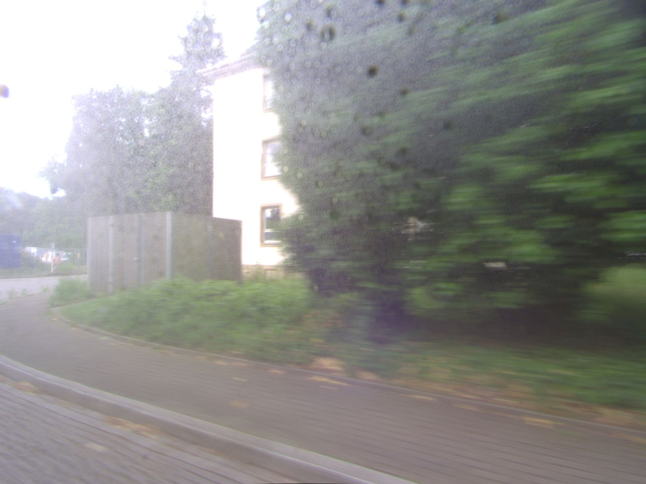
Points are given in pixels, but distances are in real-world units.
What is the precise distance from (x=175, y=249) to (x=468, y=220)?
30.6 ft

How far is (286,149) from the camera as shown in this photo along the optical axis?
509 cm

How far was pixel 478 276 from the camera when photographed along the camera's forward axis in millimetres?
4594

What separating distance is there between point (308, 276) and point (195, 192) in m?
20.8

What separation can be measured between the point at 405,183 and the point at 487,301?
1543 mm

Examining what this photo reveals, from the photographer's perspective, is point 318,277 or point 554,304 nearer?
point 554,304

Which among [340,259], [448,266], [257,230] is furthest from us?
[257,230]

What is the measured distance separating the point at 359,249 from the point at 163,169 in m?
23.5

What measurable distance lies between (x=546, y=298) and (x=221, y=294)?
20.0ft

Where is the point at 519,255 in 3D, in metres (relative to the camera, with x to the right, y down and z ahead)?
(1.85, 0.13, 3.86)

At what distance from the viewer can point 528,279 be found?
14.0ft

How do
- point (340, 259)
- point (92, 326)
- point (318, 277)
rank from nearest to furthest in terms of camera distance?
point (340, 259)
point (318, 277)
point (92, 326)

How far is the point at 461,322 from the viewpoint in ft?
22.4

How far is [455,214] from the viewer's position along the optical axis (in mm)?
4596

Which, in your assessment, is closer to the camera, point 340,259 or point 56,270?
point 340,259

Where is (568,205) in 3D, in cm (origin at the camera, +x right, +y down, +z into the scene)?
(233, -33, 391)

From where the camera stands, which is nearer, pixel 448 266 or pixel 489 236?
pixel 489 236

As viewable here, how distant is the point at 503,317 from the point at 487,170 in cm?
390

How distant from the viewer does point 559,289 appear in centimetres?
427

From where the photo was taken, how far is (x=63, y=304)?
9.76 meters

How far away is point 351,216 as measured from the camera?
452cm

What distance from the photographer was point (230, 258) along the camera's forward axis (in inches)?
537

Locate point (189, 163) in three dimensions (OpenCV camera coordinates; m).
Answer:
(-8.51, -4.83, 24.96)
